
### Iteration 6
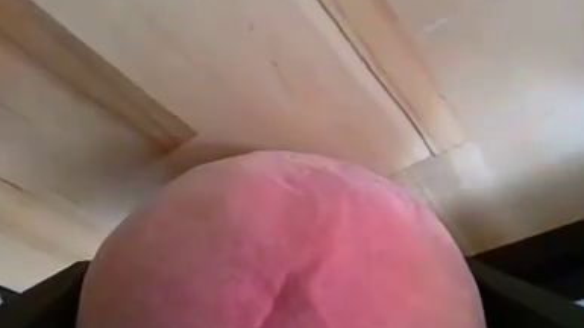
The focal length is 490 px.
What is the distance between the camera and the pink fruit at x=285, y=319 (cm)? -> 7.1 cm.

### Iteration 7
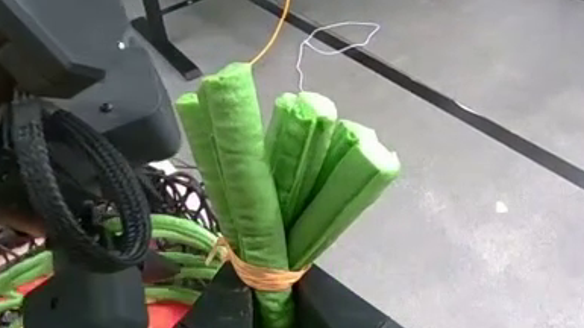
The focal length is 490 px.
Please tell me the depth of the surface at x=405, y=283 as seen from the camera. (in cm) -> 140.9 cm.

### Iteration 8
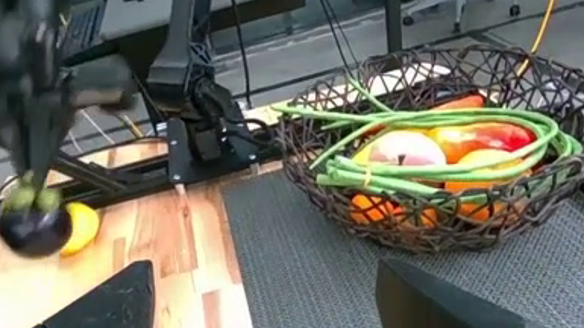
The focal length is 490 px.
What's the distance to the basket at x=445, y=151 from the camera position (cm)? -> 54.7 cm.
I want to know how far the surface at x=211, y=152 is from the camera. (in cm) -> 67.9 cm.

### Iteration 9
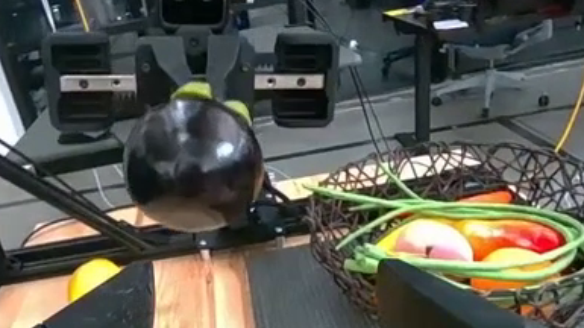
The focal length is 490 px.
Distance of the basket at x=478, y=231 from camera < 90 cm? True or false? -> True.
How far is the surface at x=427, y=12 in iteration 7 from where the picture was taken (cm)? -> 258.1 cm.
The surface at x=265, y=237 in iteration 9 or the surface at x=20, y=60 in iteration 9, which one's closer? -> The surface at x=265, y=237 in iteration 9.
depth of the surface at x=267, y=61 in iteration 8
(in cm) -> 347.2 cm.
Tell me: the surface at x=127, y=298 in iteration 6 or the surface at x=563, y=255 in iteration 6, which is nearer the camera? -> The surface at x=127, y=298 in iteration 6.
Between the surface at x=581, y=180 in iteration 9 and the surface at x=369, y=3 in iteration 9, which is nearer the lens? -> The surface at x=581, y=180 in iteration 9.
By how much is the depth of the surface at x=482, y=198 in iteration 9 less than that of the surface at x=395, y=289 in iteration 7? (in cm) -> 76.6 cm.
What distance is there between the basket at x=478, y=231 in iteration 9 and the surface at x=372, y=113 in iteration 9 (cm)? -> 316.0 cm.
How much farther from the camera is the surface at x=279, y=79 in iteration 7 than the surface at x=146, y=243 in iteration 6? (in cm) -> 213.9 cm.
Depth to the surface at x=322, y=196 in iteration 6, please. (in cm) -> 8.1 cm.
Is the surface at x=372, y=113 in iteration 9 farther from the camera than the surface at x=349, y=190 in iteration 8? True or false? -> True.
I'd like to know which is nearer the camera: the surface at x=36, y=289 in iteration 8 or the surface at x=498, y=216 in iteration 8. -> The surface at x=498, y=216 in iteration 8.
